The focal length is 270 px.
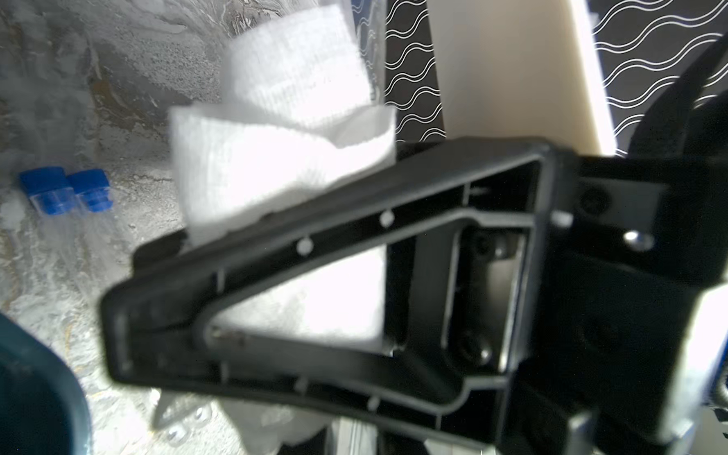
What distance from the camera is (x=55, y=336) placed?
130 mm

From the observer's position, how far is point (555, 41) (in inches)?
3.04

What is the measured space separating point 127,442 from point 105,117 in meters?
0.174

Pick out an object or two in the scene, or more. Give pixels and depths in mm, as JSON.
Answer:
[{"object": "folded white tissue", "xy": [284, 155], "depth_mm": 59}]

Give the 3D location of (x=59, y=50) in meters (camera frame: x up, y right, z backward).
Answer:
(0.091, -0.168, -0.143)

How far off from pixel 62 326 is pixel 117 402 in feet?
0.157

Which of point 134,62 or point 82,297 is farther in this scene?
point 134,62

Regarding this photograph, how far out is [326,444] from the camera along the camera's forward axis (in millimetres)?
67

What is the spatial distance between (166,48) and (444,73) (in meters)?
0.213

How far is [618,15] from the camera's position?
431mm

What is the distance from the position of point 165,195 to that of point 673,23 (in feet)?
2.261

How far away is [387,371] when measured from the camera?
0.065 meters

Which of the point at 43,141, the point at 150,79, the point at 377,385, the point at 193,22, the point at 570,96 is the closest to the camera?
the point at 377,385

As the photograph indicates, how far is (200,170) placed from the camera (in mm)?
55

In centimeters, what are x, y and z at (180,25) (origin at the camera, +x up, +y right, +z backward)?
(15.0, -14.6, -20.9)

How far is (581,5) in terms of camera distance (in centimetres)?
7.7

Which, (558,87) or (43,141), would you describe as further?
(43,141)

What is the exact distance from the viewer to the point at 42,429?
0.313 ft
